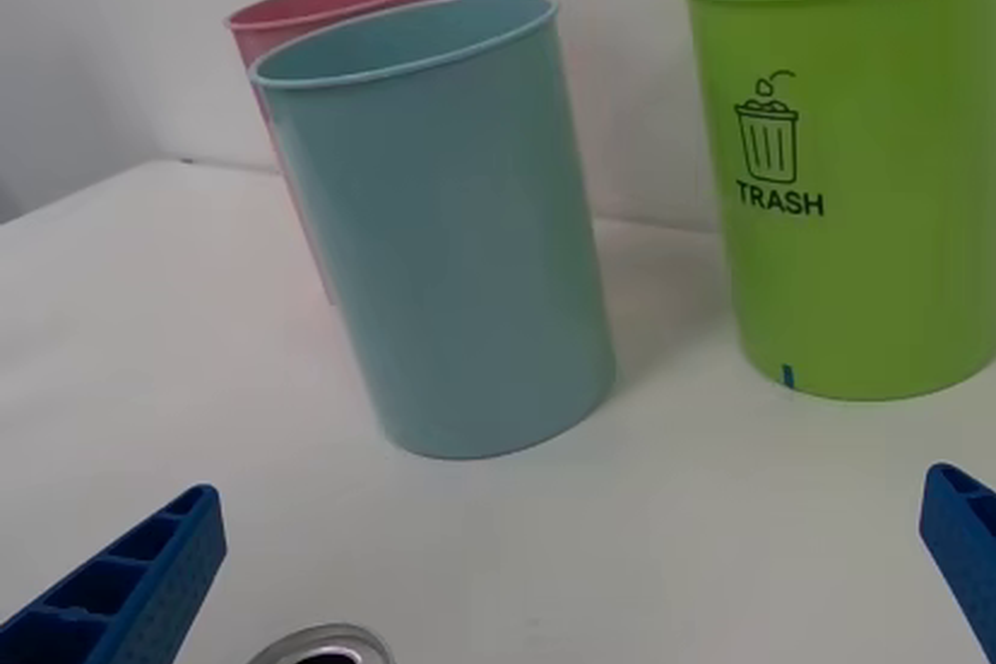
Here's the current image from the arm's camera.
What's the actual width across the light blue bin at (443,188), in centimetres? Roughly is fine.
approx. 14 cm
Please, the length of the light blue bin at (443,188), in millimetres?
approx. 265 mm
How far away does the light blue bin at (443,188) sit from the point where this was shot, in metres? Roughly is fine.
approx. 0.45 m
